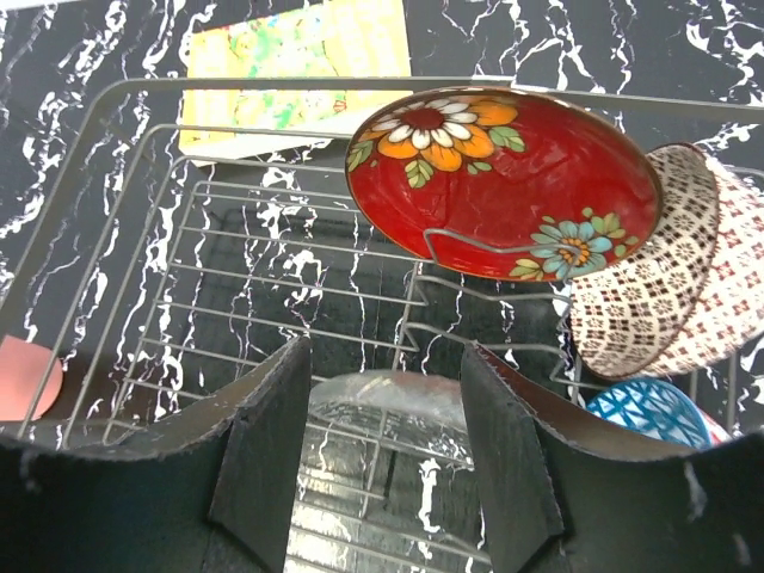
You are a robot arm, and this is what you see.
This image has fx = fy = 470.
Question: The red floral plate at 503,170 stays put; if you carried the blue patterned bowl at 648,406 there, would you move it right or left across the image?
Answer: left

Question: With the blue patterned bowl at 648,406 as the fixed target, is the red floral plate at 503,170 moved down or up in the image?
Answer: down

